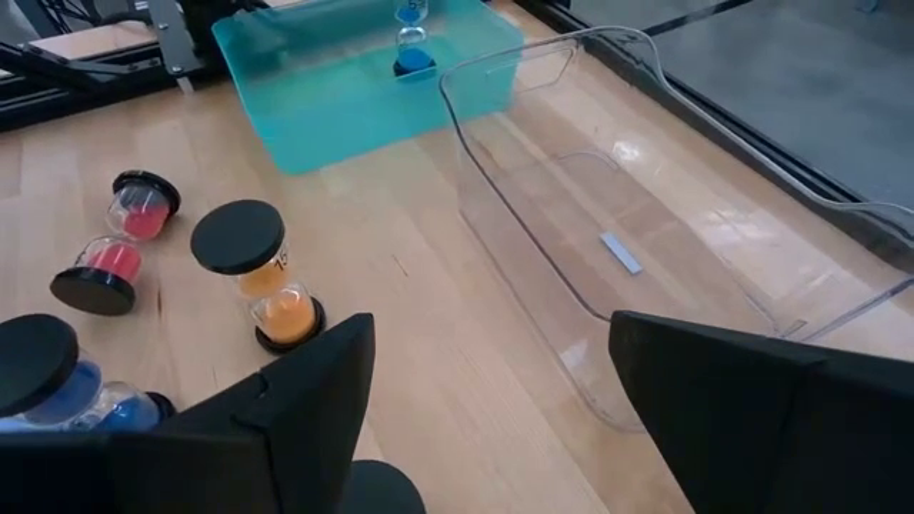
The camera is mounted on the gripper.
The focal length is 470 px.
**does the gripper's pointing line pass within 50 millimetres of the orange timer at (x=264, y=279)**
no

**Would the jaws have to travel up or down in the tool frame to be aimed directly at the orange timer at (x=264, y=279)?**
down

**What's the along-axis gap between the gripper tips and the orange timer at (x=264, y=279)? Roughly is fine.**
approximately 0.14 metres

